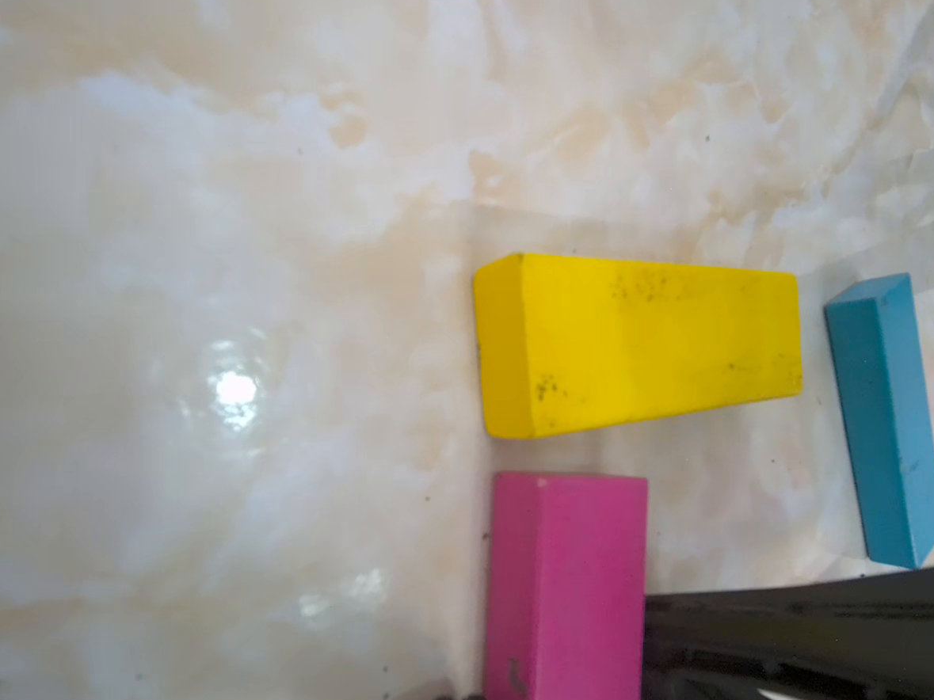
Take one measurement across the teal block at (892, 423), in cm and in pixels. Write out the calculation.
Actual size ≈ 2.9 cm
Opposite edges: (844, 430), (930, 418)
Apparent size = √((930 - 844)² + (430 - 418)²) = 87 px
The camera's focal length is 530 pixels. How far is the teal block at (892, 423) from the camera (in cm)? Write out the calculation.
Depth = focal length × actual size / apparent size = 530 × 2.9 / 87 = 17.7 cm
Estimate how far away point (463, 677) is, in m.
0.10
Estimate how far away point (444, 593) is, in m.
0.10
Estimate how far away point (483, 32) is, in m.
0.10
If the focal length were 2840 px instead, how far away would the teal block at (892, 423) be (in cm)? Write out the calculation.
Depth = focal length × actual size / apparent size = 2840 × 2.9 / 87 = 94.7 cm
